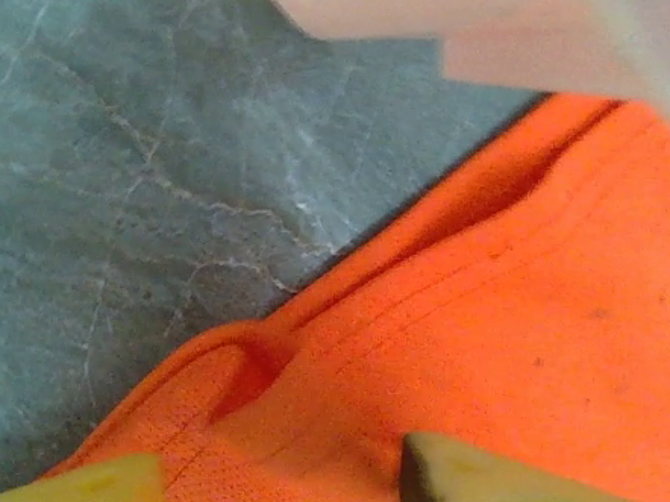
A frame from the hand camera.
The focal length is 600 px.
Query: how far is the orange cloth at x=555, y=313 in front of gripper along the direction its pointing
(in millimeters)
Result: Still 42mm.
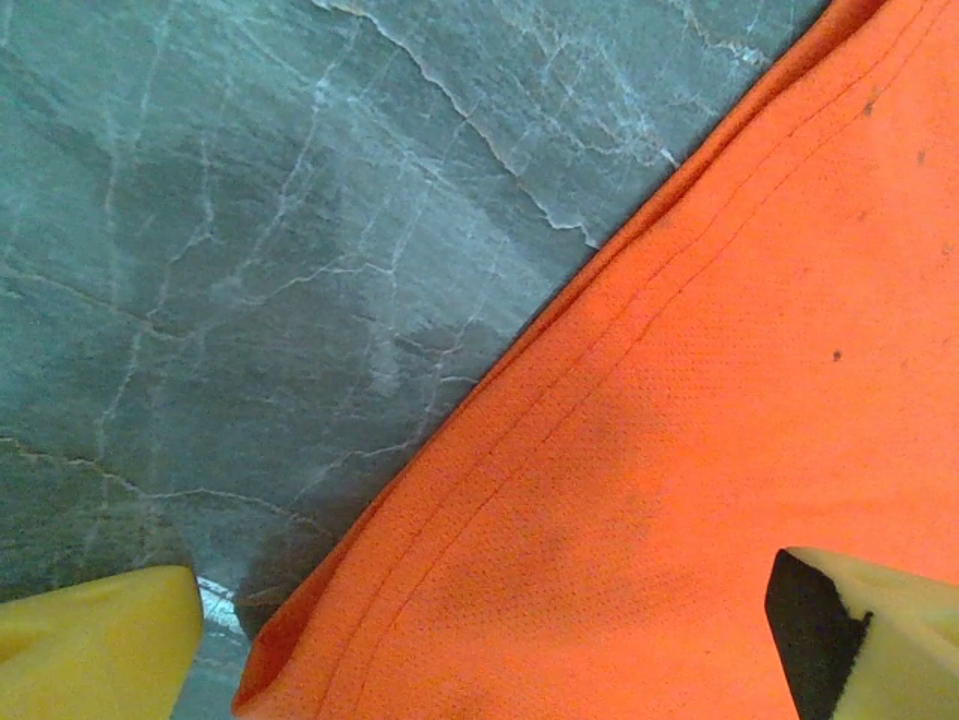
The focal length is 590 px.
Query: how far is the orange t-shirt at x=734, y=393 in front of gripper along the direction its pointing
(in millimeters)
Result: Still 41mm.
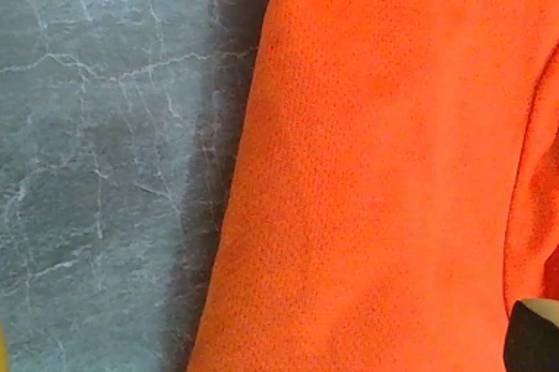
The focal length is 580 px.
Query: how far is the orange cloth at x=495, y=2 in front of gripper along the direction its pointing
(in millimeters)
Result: Still 100mm.
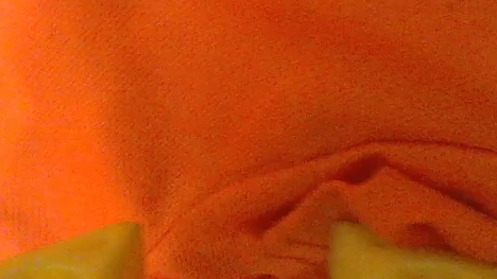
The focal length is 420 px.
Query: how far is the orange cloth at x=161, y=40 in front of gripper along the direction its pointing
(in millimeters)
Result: Still 23mm.
